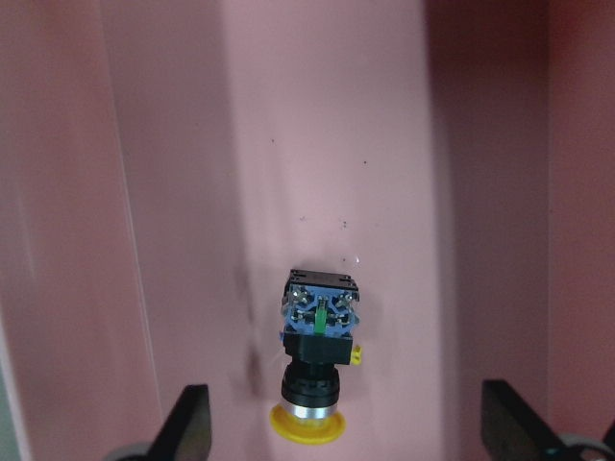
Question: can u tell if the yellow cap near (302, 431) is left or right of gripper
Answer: Left

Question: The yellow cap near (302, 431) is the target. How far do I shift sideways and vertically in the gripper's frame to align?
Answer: Left: 2cm; down: 4cm

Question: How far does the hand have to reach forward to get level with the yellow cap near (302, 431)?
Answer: ~5cm

